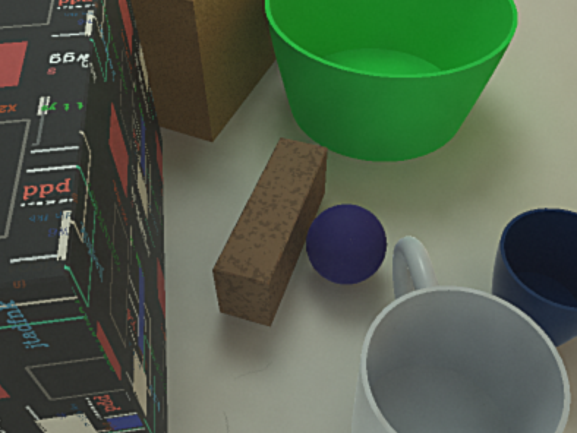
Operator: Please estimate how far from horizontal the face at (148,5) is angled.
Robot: 90°.
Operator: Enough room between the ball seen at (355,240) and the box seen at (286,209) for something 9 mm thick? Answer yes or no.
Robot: No.
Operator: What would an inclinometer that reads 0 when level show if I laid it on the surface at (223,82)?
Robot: 90°.
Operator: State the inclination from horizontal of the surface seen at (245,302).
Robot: 90°.
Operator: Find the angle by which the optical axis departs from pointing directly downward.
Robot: 41°.
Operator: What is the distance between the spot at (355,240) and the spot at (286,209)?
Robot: 37 mm.
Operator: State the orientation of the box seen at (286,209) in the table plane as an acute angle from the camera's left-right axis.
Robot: 71°.
